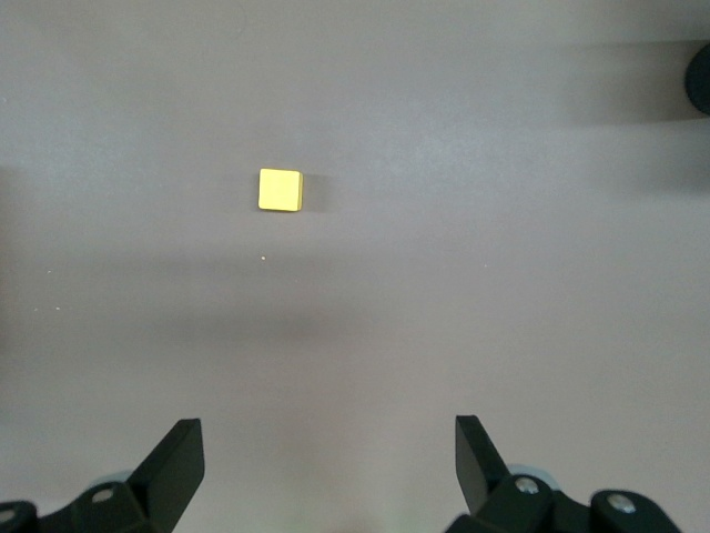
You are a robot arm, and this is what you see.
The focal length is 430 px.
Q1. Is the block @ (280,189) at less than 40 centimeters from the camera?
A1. No.

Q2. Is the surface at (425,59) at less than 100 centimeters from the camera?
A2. Yes.

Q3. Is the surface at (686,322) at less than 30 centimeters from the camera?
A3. No.

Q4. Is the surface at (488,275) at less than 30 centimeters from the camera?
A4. No.

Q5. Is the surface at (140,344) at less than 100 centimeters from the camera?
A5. Yes.

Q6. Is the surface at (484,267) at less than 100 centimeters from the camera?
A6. Yes.

